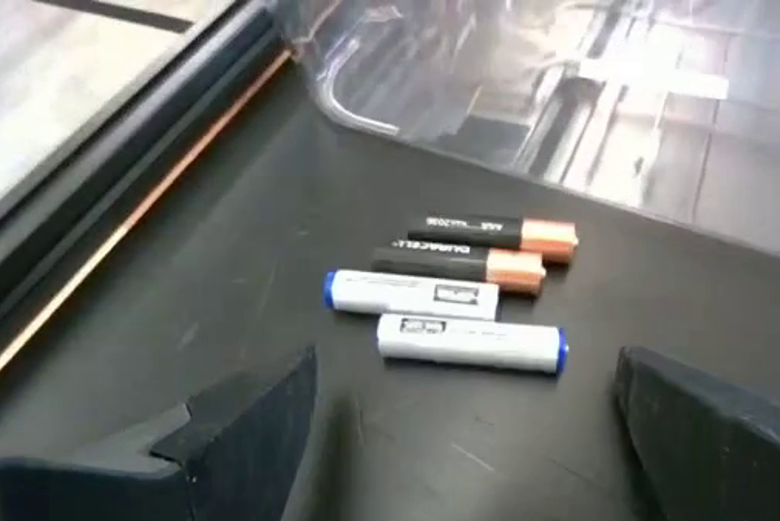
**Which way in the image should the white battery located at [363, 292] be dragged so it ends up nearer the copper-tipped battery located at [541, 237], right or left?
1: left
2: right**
2: right

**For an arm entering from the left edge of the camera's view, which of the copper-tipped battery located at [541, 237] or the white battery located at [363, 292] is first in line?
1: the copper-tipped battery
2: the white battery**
2: the white battery

